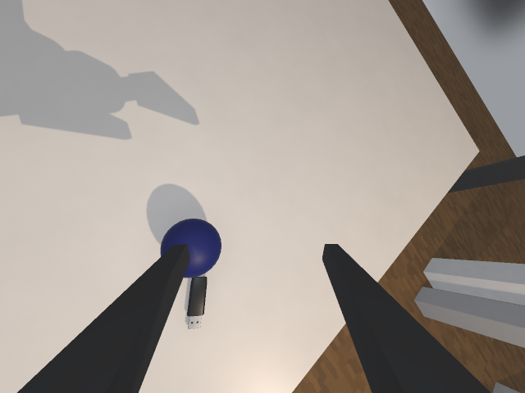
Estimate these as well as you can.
how far do I still have to push forward to be even with the ball
(a) 5.0 cm
(b) 2.7 cm
(c) 9.2 cm
(d) 1.5 cm
Answer: a
In the left-right direction, how far is the USB stick from the fingers?
(a) left: 6.4 cm
(b) right: 6.4 cm
Answer: a
To point directly at the USB stick, which way does the arm need to shift in the wrist camera view, upward or downward?
(a) down
(b) up
Answer: a
Vertically, in the tool's frame, how far is it from the tool tip's line to the spot at 11,321?
(a) down: 8.5 cm
(b) up: 8.5 cm
Answer: a
Should the arm shift up or down, in the image from its camera, to be aimed at the spot at 17,13?
(a) down
(b) up
Answer: b
Which way is the ball, left or right of the gripper jaws?
(a) left
(b) right
Answer: a
If I wanted my jaws lined up with the spot at 11,321, how far would I slide sideways?
(a) right: 20.2 cm
(b) left: 20.2 cm
Answer: b
